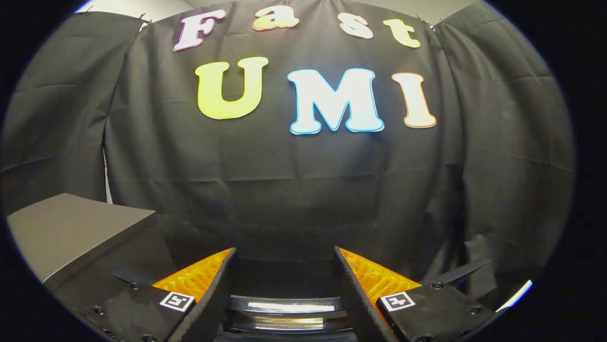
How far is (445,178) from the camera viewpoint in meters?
0.73

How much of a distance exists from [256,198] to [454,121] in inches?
37.54

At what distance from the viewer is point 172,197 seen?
2.333 ft

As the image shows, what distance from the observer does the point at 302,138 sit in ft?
2.38

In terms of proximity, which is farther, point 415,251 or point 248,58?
point 415,251

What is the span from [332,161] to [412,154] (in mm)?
345

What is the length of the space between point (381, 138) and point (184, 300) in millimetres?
784

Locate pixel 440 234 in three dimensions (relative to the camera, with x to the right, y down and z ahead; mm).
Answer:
(690, 354, 766)

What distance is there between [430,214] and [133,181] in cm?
136.6

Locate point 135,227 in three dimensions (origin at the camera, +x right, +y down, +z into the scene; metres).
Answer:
(-0.231, 0.089, 0.189)

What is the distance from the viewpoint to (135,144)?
0.64m

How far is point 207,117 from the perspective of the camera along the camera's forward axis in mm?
720

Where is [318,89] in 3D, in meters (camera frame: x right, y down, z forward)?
(0.064, -0.361, 0.711)

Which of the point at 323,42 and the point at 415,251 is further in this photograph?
the point at 415,251

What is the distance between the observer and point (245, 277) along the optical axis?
76.4 cm

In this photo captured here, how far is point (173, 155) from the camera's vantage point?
0.70m

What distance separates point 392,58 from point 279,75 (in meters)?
0.53

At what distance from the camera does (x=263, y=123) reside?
72.9 centimetres

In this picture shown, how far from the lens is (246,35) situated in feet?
2.29

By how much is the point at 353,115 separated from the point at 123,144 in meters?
1.01
